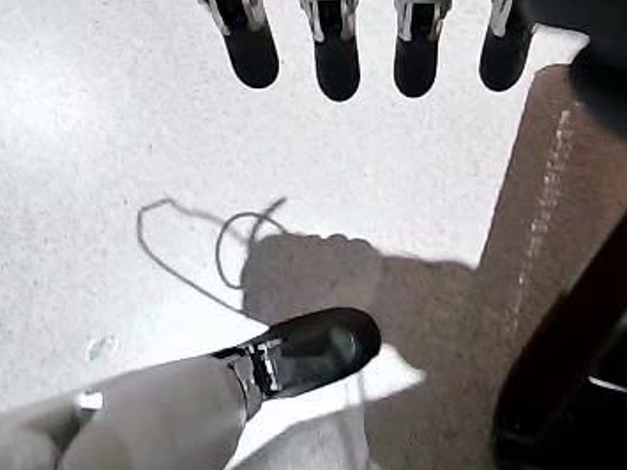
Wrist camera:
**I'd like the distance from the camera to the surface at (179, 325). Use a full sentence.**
The scene depth at the surface at (179, 325) is 0.533 m.

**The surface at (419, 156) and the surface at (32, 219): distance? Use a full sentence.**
The estimated distance from the surface at (32, 219) to the surface at (419, 156) is 0.383 m.

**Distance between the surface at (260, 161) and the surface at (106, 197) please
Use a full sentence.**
Measured point to point, the surface at (260, 161) and the surface at (106, 197) are 0.151 m apart.

